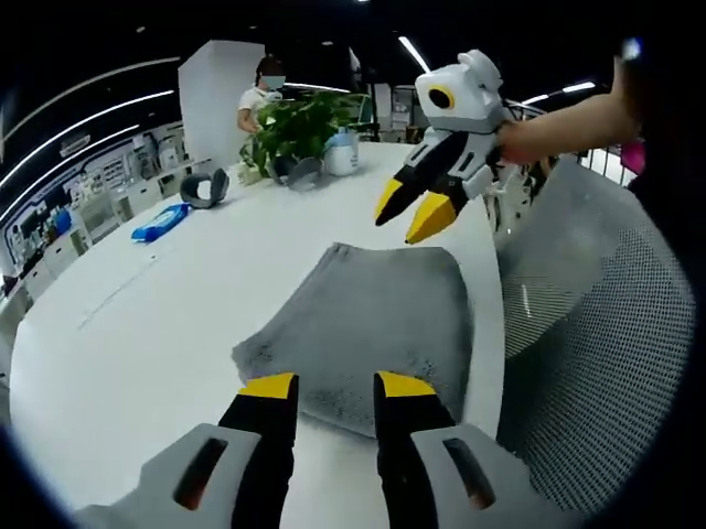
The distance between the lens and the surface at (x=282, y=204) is 52 centimeters.
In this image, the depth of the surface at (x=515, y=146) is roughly 17 centimeters.
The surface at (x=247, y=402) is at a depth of 7 centimeters.
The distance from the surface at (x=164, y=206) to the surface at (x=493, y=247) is 104 centimeters.
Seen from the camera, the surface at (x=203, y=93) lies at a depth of 219 centimeters.
